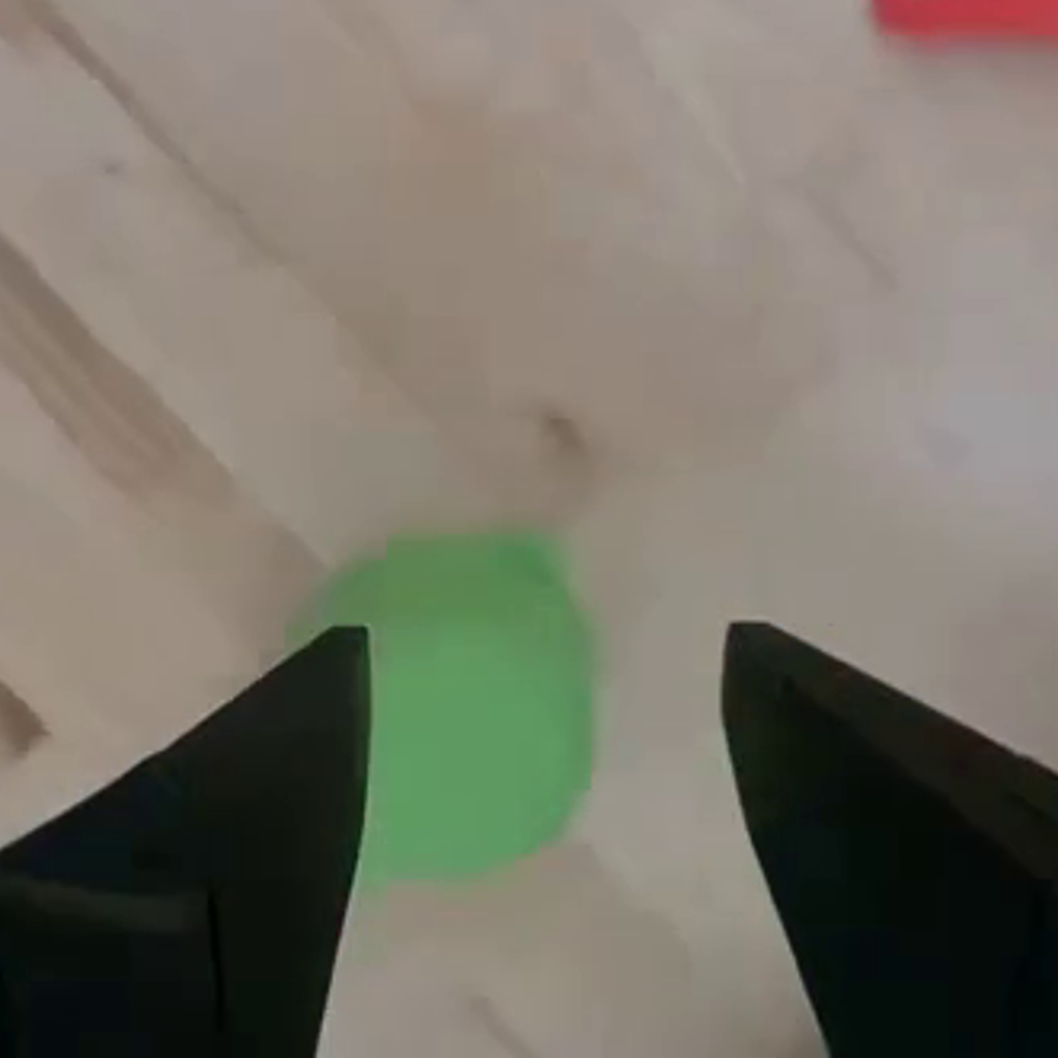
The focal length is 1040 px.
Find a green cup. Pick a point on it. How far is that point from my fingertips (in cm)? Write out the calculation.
Where the fingertips would meet: at (544, 665), depth ≈ 10.9 cm
Green cup: at (455, 704), depth ≈ 23.9 cm
Forward = object depth − fingertip depth = 23.9 − 10.9 = 13.0 cm
Right of the fingertips ≈ -0.8 cm
Down from the fingertips ≈ 3.1 cm
Distance = √(forward² + right² + down²) = √(13.0² + (-0.8)² + 3.1²) = 13.4 cm
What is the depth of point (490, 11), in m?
0.229
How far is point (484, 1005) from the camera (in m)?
0.318
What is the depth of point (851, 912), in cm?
7.9
